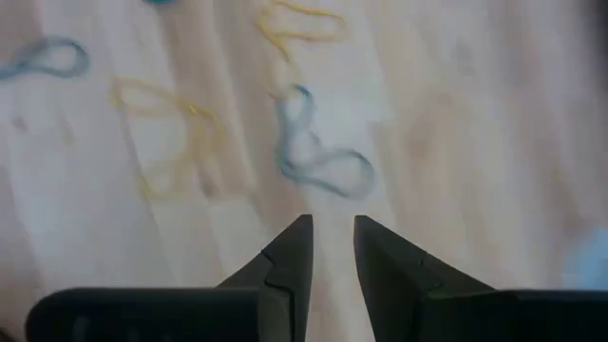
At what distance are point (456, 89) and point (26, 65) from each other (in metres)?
0.36

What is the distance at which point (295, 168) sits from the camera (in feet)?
0.87

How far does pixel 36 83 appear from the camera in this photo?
0.785 feet

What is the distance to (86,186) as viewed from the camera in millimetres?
243

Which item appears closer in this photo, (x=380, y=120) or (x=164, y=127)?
(x=164, y=127)

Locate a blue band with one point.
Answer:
(289, 168)

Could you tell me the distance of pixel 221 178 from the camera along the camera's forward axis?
0.26m

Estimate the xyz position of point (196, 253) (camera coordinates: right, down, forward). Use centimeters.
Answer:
(-9.0, 6.6, 25.4)

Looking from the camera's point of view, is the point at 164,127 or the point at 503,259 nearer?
the point at 164,127

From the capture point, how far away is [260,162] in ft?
0.86

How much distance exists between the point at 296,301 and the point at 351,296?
0.23 metres

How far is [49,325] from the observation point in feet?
0.12

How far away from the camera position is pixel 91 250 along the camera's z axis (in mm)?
243

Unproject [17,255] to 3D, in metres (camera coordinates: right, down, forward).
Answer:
(-0.222, 0.063, 0.236)

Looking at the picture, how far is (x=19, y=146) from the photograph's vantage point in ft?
0.78

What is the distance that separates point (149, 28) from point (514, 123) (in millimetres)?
338

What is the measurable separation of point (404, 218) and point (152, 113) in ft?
0.77
